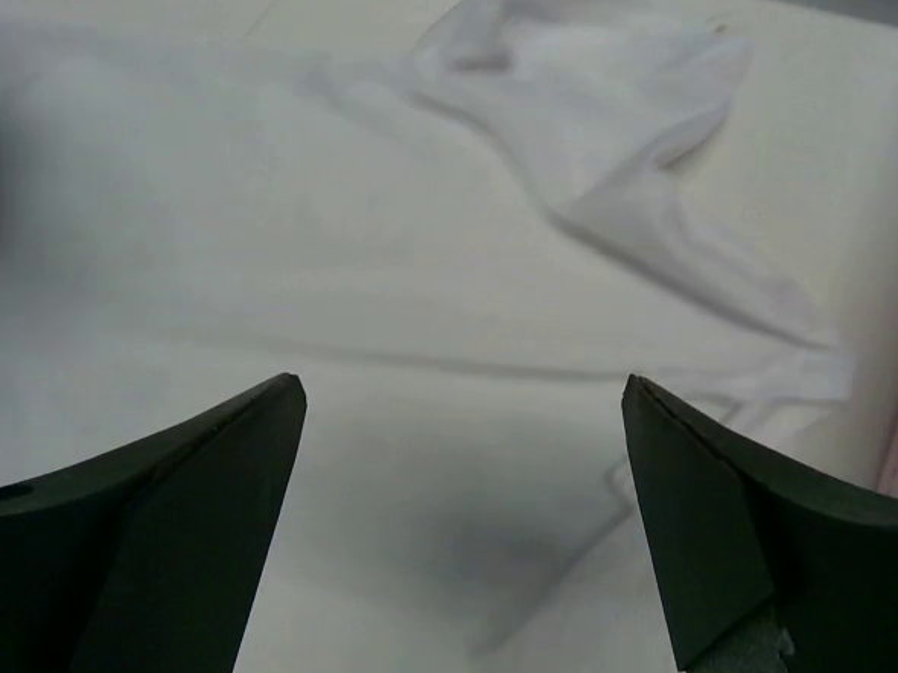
1. Which direction, left or right, aligns the end effector with the crumpled sleeve at pixel 609,102?
A: left B: right
B
2. How far forward must the end effector still travel before its fingertips draw level with the crumpled sleeve at pixel 609,102?
A: 10.9 centimeters B: 19.4 centimeters
B
